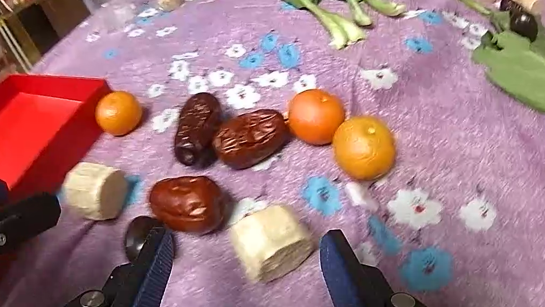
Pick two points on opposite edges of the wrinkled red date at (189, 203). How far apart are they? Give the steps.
Real size ≈ 2.9 cm
Opposite edges: (189, 176), (189, 233)
Apparent size = 233 − 176 = 57 px
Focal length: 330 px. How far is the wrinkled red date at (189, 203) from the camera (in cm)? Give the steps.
Distance = focal length × real size / apparent size = 330 × 2.9 / 57 = 16.8 cm
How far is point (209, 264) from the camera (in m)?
0.158
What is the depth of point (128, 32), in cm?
41.3
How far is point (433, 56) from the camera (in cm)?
20.9
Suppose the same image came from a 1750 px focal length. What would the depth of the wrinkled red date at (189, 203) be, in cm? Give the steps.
Distance = focal length × real size / apparent size = 1750 × 2.9 / 57 = 89.0 cm
